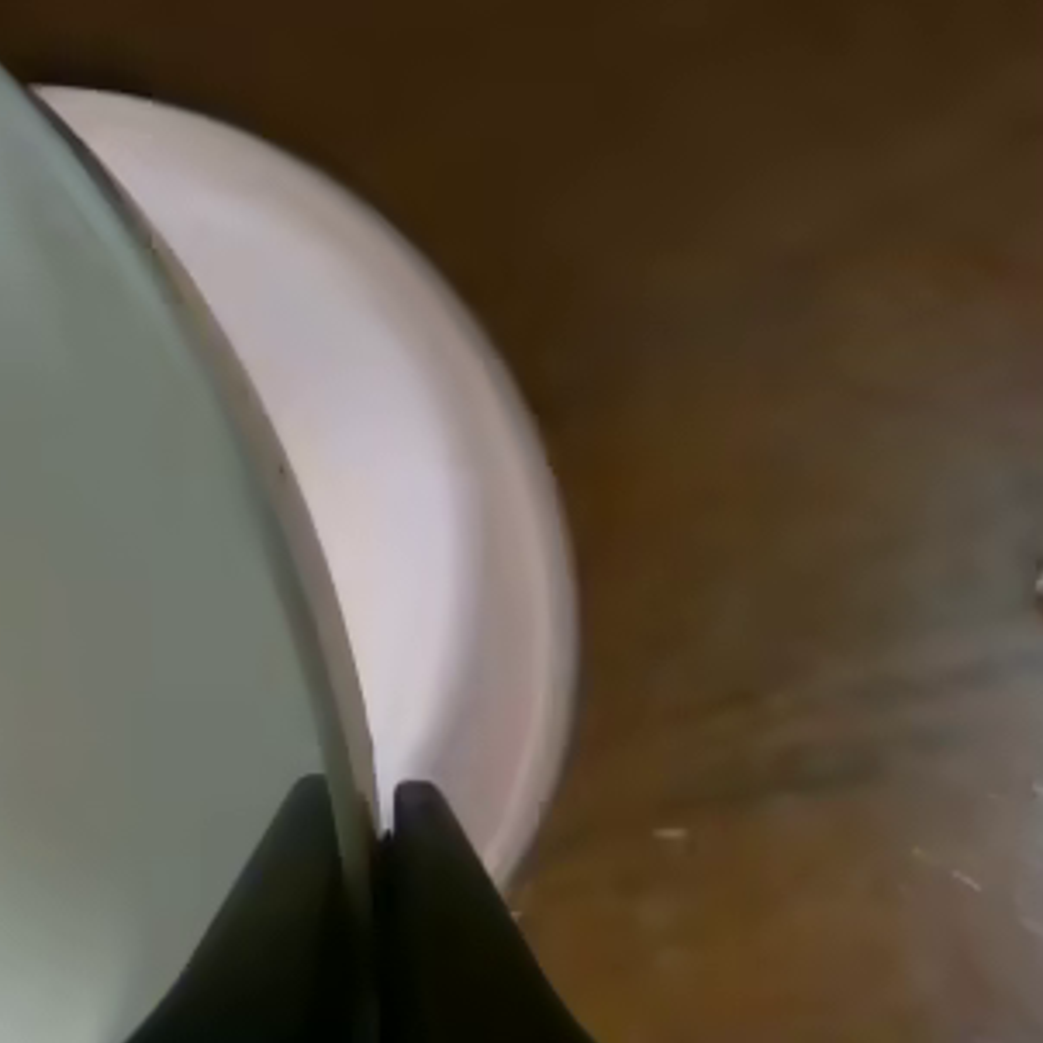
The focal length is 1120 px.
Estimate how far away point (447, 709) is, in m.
0.211
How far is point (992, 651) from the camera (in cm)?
19.5
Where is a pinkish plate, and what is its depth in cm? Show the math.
Location: (443, 568)
Endpoints: (223, 127), (548, 799)
Size in the image = √((548 − 223)² + (799 − 127)²) = 746 px
Physical size ≈ 13.9 cm
Distance from the camera = focal length × physical size / size in the image = 1120 × 13.9 / 746 = 20.9 cm
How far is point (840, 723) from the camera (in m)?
0.201
